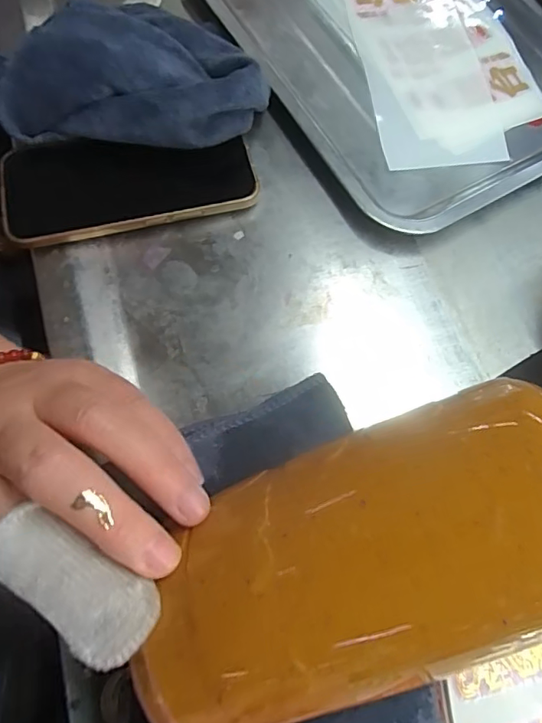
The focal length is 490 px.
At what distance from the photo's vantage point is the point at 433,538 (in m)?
0.148

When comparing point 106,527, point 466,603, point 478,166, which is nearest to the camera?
point 466,603

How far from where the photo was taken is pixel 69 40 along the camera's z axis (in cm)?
30.3

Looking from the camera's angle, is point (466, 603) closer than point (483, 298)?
Yes

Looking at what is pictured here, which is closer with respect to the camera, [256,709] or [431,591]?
[431,591]

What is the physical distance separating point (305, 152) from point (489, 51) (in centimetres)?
20.3

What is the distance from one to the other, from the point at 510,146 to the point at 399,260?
0.144 metres

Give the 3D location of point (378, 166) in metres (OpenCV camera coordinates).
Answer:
(0.081, -0.147, 0.344)

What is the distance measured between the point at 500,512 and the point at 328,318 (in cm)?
19.0

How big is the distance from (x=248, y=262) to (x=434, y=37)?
272 millimetres

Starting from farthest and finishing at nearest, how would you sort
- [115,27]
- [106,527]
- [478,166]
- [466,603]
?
[478,166]
[115,27]
[106,527]
[466,603]

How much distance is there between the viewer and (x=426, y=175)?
0.345m

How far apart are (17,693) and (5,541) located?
0.602 ft

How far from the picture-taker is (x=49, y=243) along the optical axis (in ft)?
1.062

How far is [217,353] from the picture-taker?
312 mm

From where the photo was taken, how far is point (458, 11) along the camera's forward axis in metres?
0.390

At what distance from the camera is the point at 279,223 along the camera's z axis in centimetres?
33.6

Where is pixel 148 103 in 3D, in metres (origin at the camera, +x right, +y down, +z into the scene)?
(-0.075, -0.165, 0.307)

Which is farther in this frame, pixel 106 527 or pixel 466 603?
pixel 106 527

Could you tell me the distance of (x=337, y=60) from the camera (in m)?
0.380

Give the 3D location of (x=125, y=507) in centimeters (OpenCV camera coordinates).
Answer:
(-4.6, 4.6, 17.8)

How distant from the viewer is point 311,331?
1.028 feet

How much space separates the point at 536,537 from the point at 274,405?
141 millimetres
